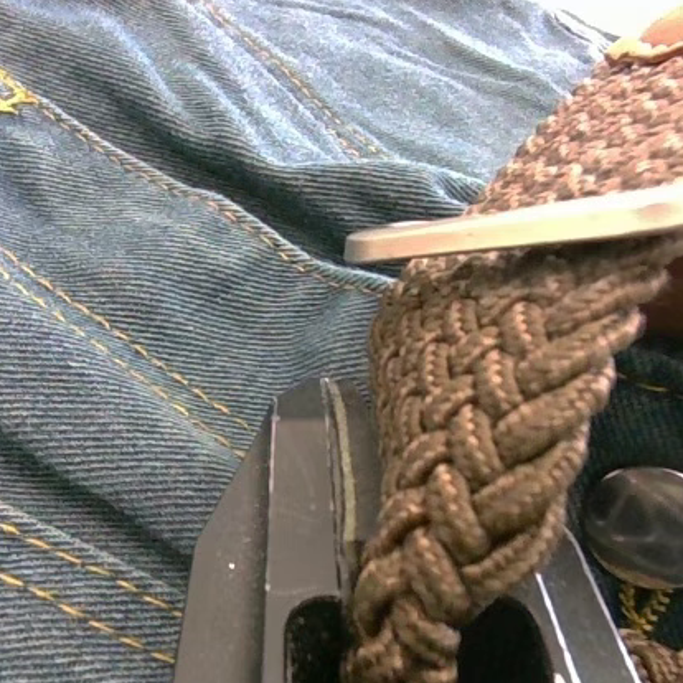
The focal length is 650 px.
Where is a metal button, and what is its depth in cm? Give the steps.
Pixel: (652, 522)
Edge pixels: (654, 467), (654, 588)
Apparent span = 588 - 467 = 121 px
Physical span ≈ 1.6 cm
Depth = focal length · physical span / apparent span = 650 · 1.6 / 121 = 8.6 cm
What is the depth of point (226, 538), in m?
0.063
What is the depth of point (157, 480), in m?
0.090
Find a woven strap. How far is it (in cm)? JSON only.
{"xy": [494, 347], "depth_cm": 5.8}
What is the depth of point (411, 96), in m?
0.190
